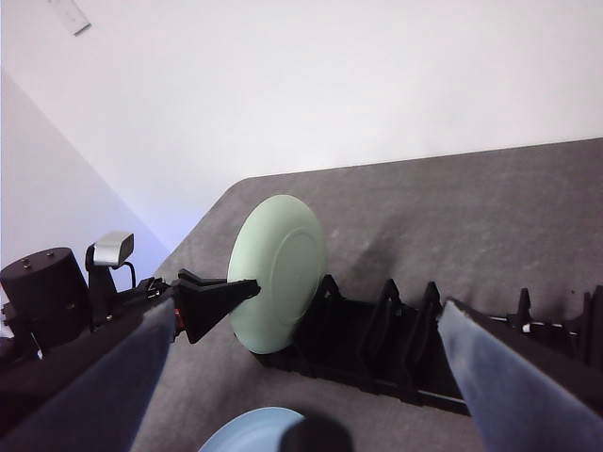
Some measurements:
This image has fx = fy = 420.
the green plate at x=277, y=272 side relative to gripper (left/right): Left.
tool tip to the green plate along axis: 30.4 centimeters.
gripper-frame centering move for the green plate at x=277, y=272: 3.4 centimeters to the left / 14.7 centimeters down.
